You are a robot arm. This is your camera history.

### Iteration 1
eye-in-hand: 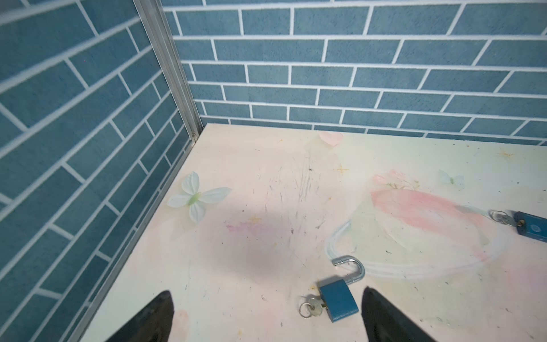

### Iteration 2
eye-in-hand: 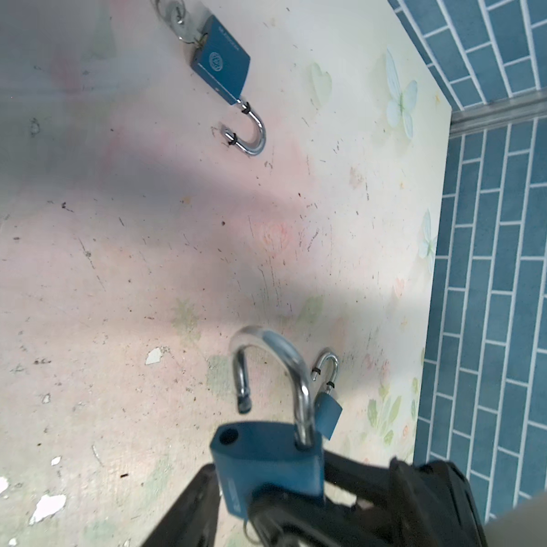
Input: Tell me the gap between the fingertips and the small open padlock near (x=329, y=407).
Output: about 26.9 centimeters
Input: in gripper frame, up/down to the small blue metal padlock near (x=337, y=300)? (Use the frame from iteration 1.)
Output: 13.7 centimeters down
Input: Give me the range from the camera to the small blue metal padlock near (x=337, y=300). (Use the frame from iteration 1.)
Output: about 23.8 centimeters
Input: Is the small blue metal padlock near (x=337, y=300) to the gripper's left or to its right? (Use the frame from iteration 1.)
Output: right
